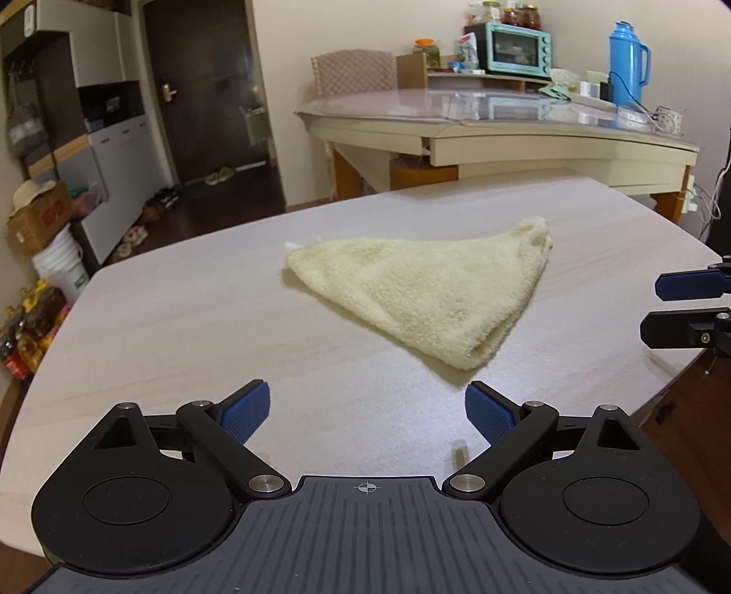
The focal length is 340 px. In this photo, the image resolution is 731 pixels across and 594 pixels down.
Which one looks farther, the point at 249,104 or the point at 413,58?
the point at 249,104

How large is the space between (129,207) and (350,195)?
6.459ft

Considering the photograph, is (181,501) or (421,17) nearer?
(181,501)

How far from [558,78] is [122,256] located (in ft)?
8.208

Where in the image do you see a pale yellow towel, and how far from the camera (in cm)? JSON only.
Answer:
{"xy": [411, 293], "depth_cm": 23.7}

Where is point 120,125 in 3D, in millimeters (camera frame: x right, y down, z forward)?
(-1881, -1330, 1846)

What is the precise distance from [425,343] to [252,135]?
282.5 centimetres

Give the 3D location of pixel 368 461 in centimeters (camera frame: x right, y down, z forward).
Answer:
(0.0, 8.2, 16.1)

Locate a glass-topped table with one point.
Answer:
(457, 114)

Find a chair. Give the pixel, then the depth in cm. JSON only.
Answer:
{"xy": [354, 73], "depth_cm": 143.2}

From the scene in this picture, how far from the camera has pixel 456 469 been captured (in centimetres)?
15.1

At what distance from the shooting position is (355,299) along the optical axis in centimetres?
25.3

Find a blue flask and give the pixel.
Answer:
(628, 64)

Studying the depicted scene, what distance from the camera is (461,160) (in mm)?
441

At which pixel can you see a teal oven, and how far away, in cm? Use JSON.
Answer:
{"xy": [519, 48], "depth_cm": 133.8}

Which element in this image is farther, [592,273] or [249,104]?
[249,104]

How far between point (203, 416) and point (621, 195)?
580 mm

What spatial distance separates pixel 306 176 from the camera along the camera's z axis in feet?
5.997

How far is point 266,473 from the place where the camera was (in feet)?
0.210

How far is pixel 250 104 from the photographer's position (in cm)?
258.2

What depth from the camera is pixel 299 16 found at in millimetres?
1274

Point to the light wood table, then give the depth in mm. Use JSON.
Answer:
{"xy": [183, 329], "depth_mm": 257}

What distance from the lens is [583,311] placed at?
0.228 metres
